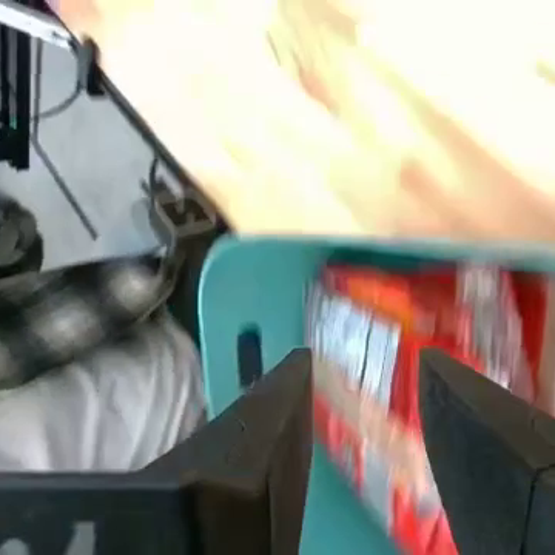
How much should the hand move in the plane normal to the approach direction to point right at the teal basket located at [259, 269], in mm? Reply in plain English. Move the gripper 50mm left and 42mm down.
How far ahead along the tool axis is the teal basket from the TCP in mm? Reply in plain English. About 184mm along the axis.
